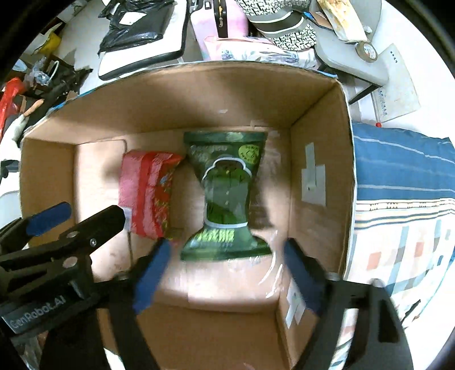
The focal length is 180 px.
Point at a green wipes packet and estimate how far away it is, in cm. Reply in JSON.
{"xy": [225, 161], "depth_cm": 14.4}
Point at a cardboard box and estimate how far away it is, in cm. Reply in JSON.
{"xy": [213, 315], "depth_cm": 19.0}
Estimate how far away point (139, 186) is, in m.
0.16
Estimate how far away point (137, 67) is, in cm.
51.4
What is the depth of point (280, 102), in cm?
11.7
